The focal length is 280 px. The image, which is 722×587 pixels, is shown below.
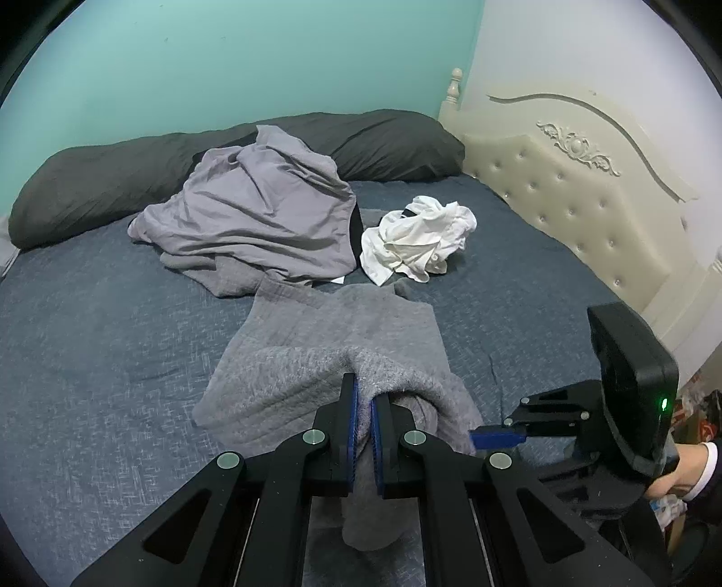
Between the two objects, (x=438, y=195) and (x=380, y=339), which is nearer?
(x=380, y=339)

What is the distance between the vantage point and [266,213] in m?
0.469

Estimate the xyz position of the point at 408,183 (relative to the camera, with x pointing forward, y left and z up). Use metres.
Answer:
(1.013, -0.183, 0.489)

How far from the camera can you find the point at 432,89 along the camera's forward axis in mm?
1034

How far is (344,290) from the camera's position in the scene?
437mm

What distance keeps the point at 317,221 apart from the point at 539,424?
498mm

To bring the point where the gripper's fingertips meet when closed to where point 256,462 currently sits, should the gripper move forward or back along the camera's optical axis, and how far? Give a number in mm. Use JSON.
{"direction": "back", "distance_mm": 63}

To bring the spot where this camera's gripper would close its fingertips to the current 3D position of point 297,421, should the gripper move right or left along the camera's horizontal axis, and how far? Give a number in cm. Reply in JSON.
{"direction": "left", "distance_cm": 3.3}

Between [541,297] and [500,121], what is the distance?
0.847 metres

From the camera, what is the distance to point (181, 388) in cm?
31.4

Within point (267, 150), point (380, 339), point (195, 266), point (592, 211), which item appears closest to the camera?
point (380, 339)

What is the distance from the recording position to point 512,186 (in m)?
0.980

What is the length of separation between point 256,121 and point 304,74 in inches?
10.75

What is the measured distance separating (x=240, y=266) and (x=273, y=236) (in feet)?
0.261

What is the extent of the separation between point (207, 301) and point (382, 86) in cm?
116.1

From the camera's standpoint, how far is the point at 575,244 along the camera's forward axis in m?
0.810

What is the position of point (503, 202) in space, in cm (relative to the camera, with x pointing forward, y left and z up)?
(102.6, -60.6, 45.4)

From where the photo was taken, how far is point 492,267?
2.241ft

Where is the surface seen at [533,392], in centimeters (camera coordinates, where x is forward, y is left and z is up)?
(42.2, -31.2, -15.3)

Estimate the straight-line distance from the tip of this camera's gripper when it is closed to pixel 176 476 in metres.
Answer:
0.291

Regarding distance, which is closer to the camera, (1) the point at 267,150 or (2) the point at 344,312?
(2) the point at 344,312

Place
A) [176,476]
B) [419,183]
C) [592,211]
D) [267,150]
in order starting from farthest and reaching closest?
[419,183]
[592,211]
[267,150]
[176,476]

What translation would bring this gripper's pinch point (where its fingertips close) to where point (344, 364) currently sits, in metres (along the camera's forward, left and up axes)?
(-0.009, 0.008, 0.010)

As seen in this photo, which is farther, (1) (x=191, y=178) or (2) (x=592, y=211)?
(2) (x=592, y=211)

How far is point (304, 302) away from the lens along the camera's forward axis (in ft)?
1.510

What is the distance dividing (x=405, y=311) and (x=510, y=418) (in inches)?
11.30

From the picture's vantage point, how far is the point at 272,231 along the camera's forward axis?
471mm
